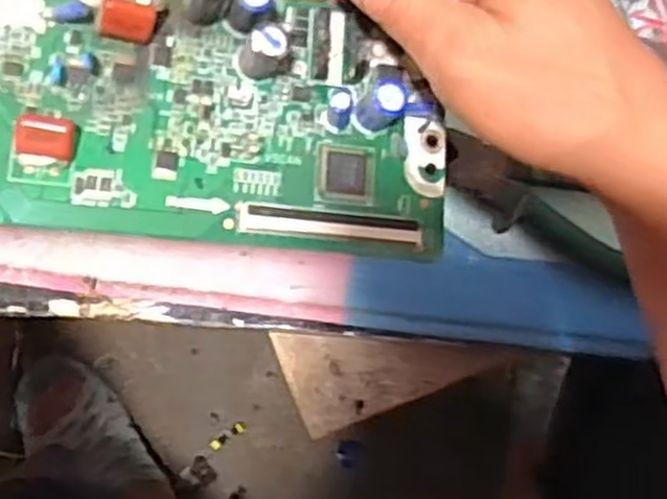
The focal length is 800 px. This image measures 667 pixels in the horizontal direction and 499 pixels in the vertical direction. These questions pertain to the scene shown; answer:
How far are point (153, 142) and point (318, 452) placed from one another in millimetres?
533

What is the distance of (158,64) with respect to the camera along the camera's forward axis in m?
0.26

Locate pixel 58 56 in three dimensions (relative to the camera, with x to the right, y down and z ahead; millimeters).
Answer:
(-88, -62, 250)

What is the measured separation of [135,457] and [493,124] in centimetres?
55.2

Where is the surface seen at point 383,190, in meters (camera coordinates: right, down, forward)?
(0.017, -0.021, 0.274)

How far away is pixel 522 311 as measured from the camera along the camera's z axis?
0.45 metres

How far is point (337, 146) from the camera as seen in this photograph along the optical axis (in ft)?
0.89

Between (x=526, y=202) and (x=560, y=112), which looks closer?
(x=560, y=112)

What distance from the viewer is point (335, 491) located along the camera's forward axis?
748 mm

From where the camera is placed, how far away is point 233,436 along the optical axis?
0.74m

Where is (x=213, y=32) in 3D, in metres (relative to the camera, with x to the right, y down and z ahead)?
(-0.041, -0.073, 0.265)

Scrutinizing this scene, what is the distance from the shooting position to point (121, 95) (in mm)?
254

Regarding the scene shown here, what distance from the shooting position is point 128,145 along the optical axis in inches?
9.95

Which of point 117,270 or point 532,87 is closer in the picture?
point 532,87

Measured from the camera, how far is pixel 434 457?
0.76 m

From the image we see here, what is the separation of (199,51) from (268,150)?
1.60 inches

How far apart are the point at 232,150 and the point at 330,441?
20.35 inches

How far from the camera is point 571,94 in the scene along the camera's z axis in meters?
0.22

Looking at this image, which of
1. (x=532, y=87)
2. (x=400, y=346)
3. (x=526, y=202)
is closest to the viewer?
(x=532, y=87)

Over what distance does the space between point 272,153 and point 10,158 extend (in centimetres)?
8.2

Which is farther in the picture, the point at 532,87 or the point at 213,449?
the point at 213,449

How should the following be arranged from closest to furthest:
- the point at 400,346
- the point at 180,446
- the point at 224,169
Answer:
1. the point at 224,169
2. the point at 400,346
3. the point at 180,446

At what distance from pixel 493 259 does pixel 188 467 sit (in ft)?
1.33
